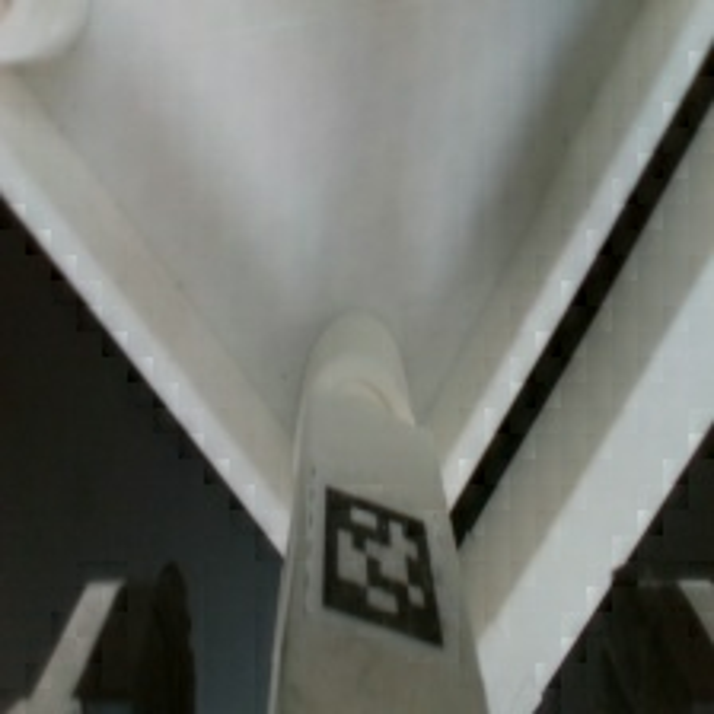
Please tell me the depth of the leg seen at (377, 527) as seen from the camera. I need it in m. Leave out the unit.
0.094
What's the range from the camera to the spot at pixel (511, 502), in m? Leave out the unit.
0.157
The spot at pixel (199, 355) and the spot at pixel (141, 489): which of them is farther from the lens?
spot at pixel (141, 489)
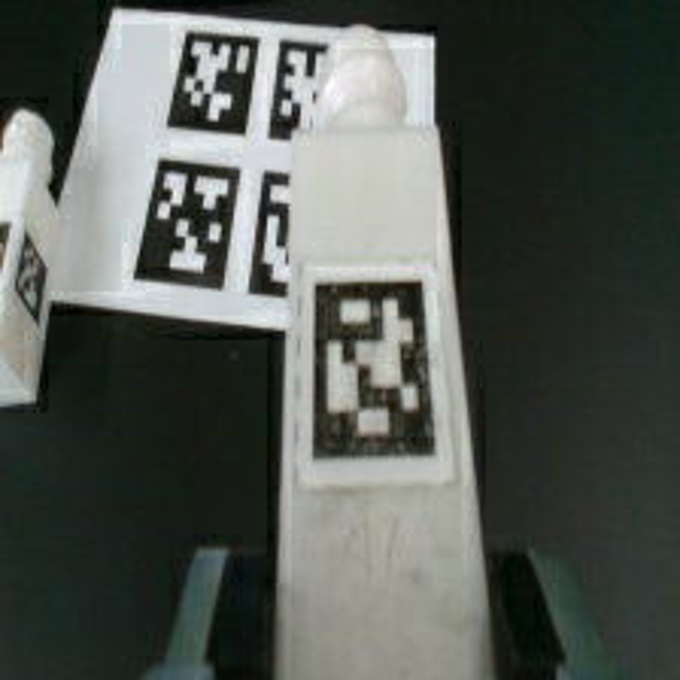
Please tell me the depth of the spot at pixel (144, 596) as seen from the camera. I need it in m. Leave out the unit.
0.207
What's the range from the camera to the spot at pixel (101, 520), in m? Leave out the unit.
0.217
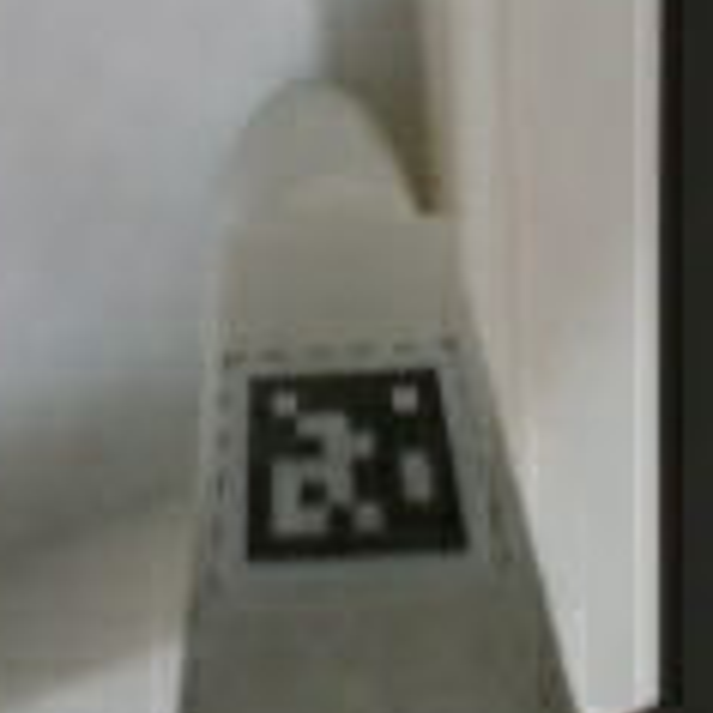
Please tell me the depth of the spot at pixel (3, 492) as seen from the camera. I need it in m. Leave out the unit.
0.158
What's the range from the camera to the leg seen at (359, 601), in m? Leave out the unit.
0.076
